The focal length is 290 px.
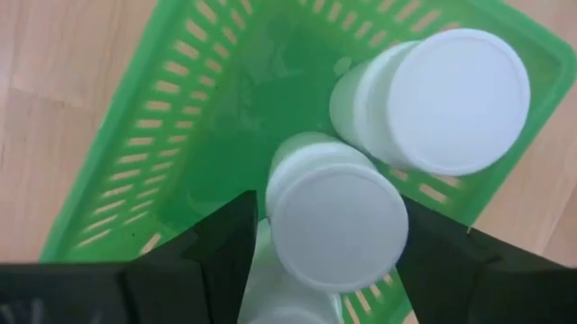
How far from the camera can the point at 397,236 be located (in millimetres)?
75

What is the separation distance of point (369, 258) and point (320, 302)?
21 millimetres

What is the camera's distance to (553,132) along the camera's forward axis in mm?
152

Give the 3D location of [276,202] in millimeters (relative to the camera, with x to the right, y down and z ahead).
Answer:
(-3, 10, 75)

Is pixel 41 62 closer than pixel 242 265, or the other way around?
pixel 242 265

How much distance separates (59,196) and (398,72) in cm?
17.4

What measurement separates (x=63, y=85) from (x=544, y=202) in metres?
0.260

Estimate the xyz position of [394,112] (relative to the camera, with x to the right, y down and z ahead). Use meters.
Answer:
(0.027, -0.012, 0.073)

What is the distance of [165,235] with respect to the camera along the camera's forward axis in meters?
0.152

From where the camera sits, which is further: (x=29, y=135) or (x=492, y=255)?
(x=29, y=135)

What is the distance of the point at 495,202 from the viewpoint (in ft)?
0.517

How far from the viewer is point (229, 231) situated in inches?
2.94

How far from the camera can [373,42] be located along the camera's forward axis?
131 millimetres

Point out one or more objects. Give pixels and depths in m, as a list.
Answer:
- green basket (180, 117): 0.129 m
- pill bottle (338, 211): 0.074 m

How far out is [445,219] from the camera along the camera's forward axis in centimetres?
7.9

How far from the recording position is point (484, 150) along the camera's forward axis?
0.073 m

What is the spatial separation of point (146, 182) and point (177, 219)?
1.28 inches

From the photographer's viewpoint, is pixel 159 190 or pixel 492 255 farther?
pixel 159 190
